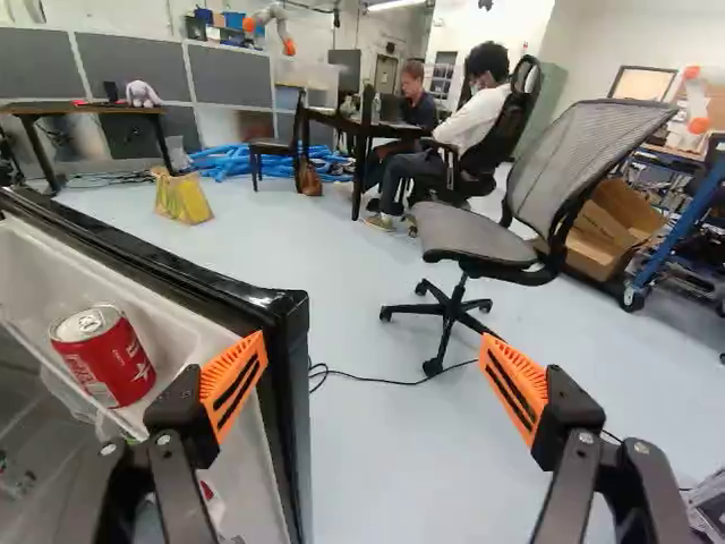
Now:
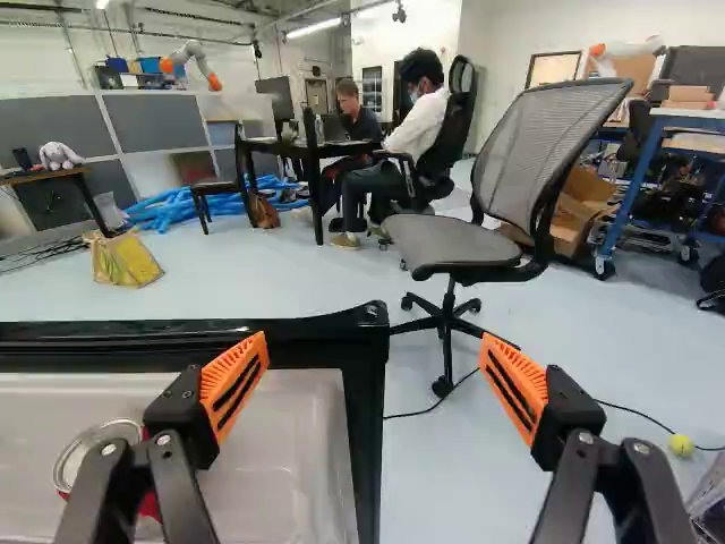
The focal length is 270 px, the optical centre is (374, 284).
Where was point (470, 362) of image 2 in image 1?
[466, 354]
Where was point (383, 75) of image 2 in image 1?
[457, 62]
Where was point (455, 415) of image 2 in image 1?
[441, 395]
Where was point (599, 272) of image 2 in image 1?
[627, 303]
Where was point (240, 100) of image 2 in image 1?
[310, 67]
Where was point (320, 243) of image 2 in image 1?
[354, 218]
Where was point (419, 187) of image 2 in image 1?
[460, 181]
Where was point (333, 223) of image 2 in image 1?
[372, 203]
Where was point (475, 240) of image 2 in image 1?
[495, 239]
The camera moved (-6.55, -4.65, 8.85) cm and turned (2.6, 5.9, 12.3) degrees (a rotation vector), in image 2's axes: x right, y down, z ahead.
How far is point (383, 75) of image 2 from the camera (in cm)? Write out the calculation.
In image 1: (457, 62)
Lens distortion: small
With the camera's turn undone = (457, 62) rotated by (-2.6, -5.9, -12.3) degrees = (380, 76)
Shift in x = 380 - 383 = -3 px, too small to triangulate
Depth ≈ 635.1 cm
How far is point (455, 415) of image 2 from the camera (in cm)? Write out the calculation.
In image 1: (441, 395)
Lens distortion: small
With the camera's turn undone = (441, 395) rotated by (-2.6, -5.9, -12.3) degrees = (436, 393)
Shift in y = 393 - 415 = -22 px
Pixels from centre = 393 - 284 = 109 px
Depth = (focal length * move down - pixels from centre * move ahead) / shift = (270 * (-4.65) - 109 * 8.85) / (-22) = (-1255.5 - 964.65) / (-22) = -2220.15 / (-22) = 100.9 cm
